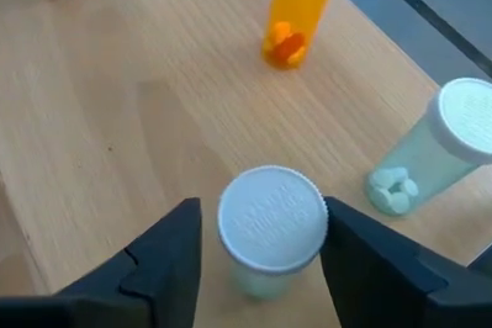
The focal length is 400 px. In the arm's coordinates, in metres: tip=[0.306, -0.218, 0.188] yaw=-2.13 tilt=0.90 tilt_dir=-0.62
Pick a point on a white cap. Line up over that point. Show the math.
White cap: at (273, 213)
Spot straight below the gripper: (265, 213)
Gap right in the picture: about 0.000 m
Gap up in the picture: about -0.005 m
Picture right, in the arm's axes = (cos(yaw), sin(yaw)) = (cos(-2.13), sin(-2.13)) = (-0.531, -0.848)
Picture up, in the arm's axes = (-sin(yaw), cos(yaw)) = (0.848, -0.531)
Move = gap right * picture right + gap up * picture up = 0.000 * (-0.531, -0.848) + (-0.005) * (0.848, -0.531) = (-0.004, 0.003) m
New position = tip + move = (0.306, -0.218) + (-0.004, 0.003) = (0.302, -0.215) m
Distance to move = sqrt((-0.004)^2 + 0.003^2) = 0.005 m
Lined up already (within 0.02 m)? 0.005 < 0.02, so yes
